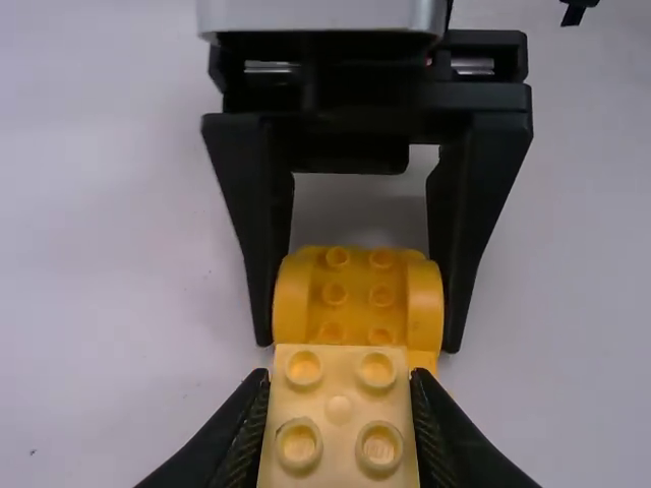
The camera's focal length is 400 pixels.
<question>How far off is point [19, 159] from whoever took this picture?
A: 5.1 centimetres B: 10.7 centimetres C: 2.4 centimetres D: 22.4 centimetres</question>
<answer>D: 22.4 centimetres</answer>
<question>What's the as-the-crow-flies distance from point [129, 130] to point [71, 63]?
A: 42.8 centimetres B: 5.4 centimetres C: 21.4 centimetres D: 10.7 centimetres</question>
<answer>D: 10.7 centimetres</answer>
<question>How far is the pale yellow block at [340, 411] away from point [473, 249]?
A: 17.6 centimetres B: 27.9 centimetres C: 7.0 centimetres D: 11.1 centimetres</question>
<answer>C: 7.0 centimetres</answer>
